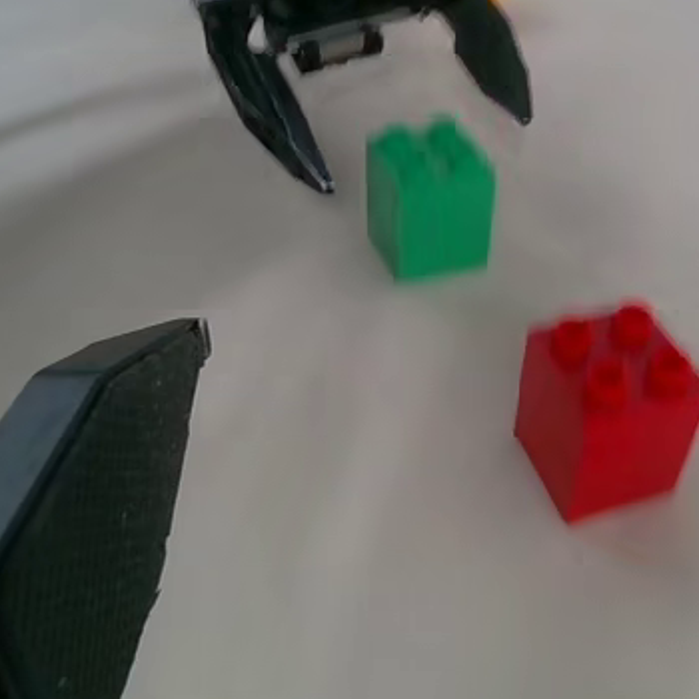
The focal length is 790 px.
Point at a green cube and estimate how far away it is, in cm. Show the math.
Location: (430, 178)
Endpoints: (431, 126), (431, 276)
Apparent span = 276 - 126 = 150 px
Real span: about 4.6 cm
Depth = focal length * real span / apparent span = 790 * 4.6 / 150 = 24.2 cm
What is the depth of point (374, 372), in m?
0.22
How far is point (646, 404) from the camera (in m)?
0.17
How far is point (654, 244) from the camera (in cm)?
26.9
